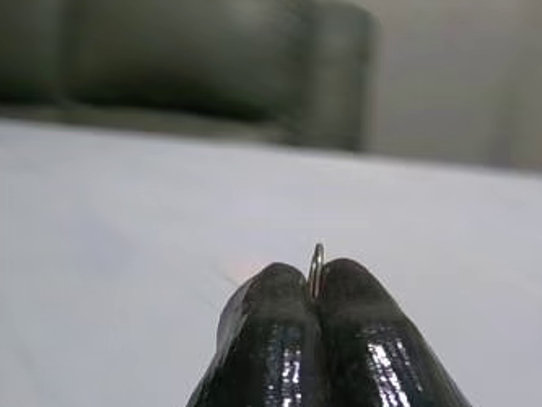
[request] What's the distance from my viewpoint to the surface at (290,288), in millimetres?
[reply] ~86 mm
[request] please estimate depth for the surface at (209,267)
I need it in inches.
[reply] ~16.7 in
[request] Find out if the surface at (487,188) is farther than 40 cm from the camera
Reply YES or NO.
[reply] YES
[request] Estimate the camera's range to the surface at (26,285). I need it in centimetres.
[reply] ~37.5 cm
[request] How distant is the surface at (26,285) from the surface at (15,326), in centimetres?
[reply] ~5.0 cm
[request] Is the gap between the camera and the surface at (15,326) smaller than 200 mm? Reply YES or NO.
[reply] NO
